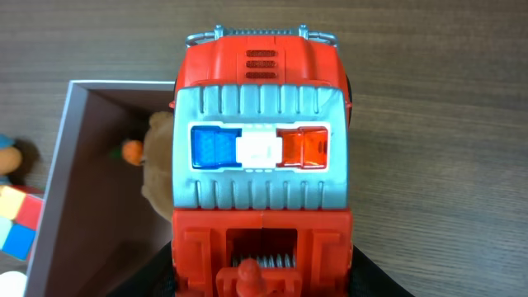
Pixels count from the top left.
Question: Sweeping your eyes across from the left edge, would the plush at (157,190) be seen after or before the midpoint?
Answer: Before

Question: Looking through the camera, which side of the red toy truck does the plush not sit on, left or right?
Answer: Right

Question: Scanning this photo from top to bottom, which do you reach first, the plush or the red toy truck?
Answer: The red toy truck

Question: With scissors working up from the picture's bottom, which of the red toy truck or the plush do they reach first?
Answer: The plush

